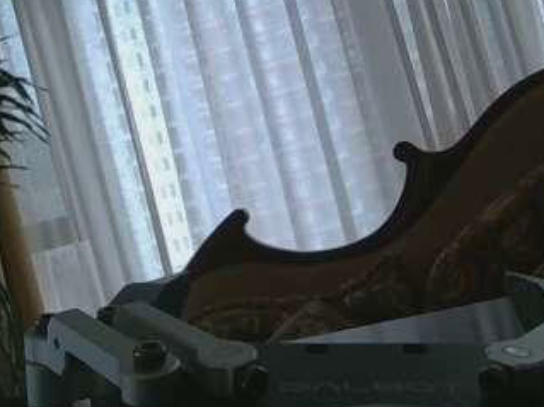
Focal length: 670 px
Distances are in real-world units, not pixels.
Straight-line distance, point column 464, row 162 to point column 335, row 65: 83 centimetres.
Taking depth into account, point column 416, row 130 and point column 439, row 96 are 15 centimetres apart.
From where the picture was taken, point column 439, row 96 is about 248 centimetres away.
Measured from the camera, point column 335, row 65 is 256 centimetres away.
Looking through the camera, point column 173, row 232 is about 279 centimetres away.
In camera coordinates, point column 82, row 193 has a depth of 288 centimetres.
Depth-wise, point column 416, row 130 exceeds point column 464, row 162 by 60 centimetres.
